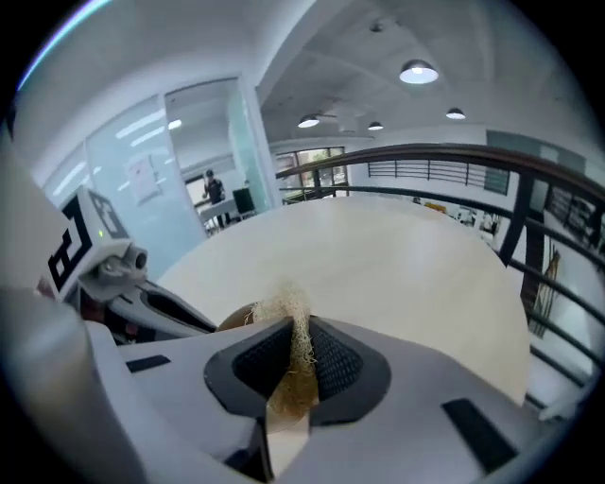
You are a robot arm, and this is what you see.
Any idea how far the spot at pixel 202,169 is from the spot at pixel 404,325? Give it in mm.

4563

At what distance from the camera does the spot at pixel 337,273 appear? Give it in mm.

238

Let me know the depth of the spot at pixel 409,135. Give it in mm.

3963

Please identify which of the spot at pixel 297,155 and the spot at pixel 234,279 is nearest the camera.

spot at pixel 234,279

